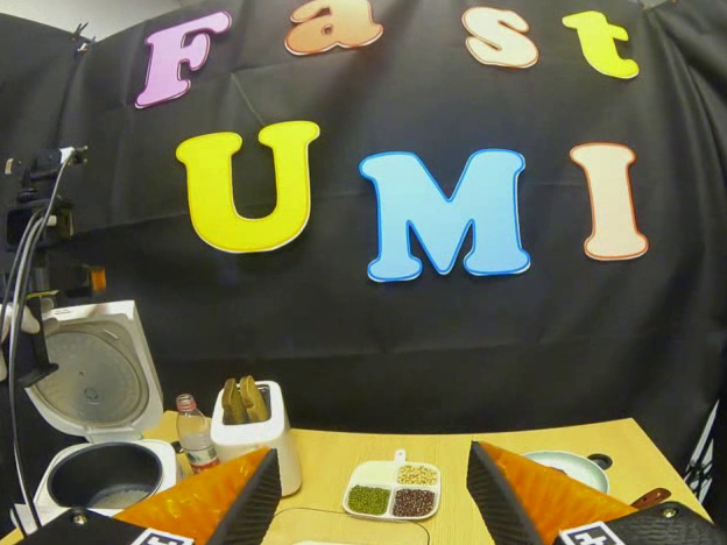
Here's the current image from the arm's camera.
In this photo, of pixel (623, 197) and pixel (114, 264), the one closer to the camera is pixel (623, 197).
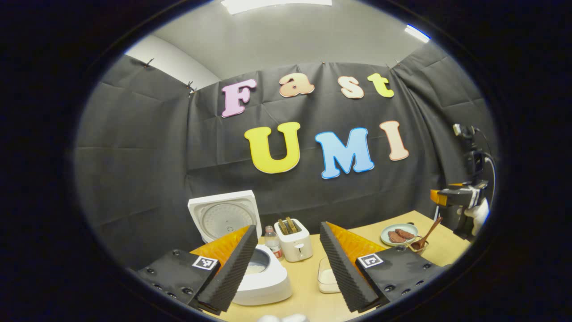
In this photo, of pixel (252, 63) and pixel (213, 152), the one closer to the camera is pixel (213, 152).
